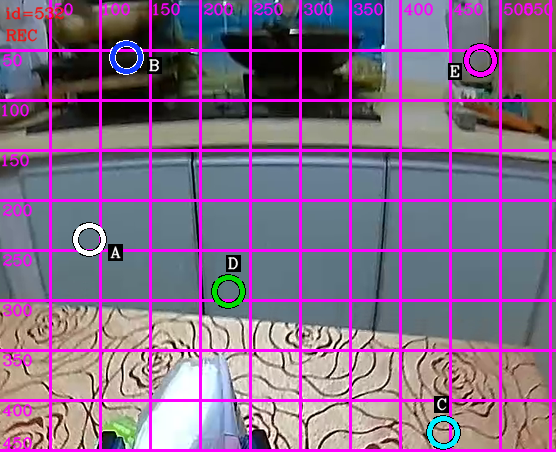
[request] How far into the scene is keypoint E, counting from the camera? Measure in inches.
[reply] 50.3 inches.
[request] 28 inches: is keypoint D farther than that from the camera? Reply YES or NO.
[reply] YES.
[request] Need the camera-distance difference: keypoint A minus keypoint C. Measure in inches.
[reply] 25.8 inches.
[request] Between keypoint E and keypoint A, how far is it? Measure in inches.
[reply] 43.0 inches.
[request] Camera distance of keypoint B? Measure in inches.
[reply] 40.0 inches.
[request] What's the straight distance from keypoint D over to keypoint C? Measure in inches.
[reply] 28.6 inches.
